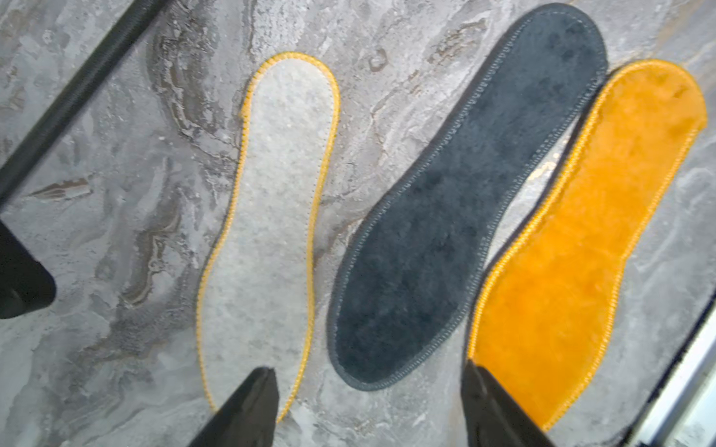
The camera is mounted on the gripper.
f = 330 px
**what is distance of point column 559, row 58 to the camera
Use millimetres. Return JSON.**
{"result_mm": 186}

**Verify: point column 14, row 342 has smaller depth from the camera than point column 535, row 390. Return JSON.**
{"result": false}

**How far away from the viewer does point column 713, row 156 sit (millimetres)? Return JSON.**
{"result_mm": 184}

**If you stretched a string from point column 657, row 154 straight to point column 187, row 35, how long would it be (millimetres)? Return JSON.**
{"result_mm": 306}

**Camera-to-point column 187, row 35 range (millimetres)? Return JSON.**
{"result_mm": 219}

